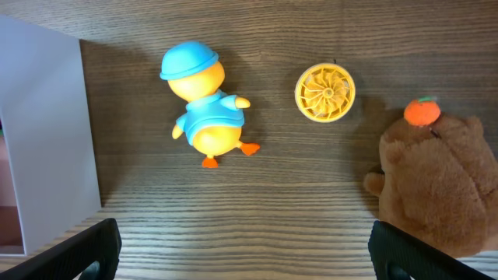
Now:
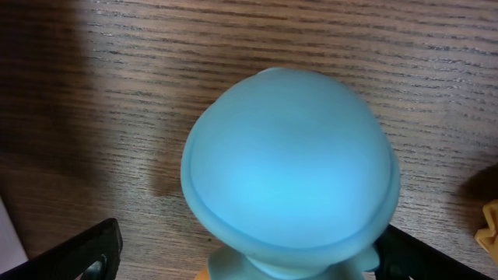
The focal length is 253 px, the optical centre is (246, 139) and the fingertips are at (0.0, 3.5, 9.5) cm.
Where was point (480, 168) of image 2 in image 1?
[284, 75]
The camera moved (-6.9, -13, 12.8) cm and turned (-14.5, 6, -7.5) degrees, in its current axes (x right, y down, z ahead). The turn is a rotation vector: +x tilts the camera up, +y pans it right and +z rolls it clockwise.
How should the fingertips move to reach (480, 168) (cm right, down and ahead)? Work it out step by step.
Match in image 1: (284, 75)
Lens distortion: small
Corrected for the turn = (284, 75) rotated by (14.5, -6, 7.5) degrees = (273, 7)
Parallax in x = 273 - 480 = -207 px
Pixels from centre = 273 - 246 = 27 px
Depth = (focal length · move right - pixels from centre · move ahead) / parallax = (253 · (-6.9) - 27 · 12.8) / (-207) = (-1745.7 - 345.6) / (-207) = -2091.3 / (-207) = 10.1 cm
Right of the camera = (x - centre x) · depth / focal length = (480 - 246) · 10.1 / 253 = 9.3 cm
Down from the camera = (y - centre y) · depth / focal length = (168 - 139) · 10.1 / 253 = 1.2 cm
From the fingertips = (right, down, depth) - fingertips = (9.3, 1.2, 10.1) - (0.0, 3.5, 9.5) = (9.3, -2.3, 0.6) cm
Between the fingers? no
